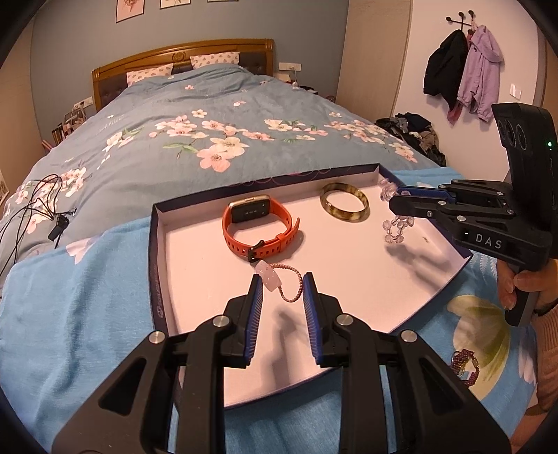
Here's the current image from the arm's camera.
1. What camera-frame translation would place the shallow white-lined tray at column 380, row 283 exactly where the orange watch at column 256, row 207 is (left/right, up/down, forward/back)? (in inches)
Left by 4.6 inches, up by 2.8 inches, forward by 1.3 inches.
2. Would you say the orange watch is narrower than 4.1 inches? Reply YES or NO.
YES.
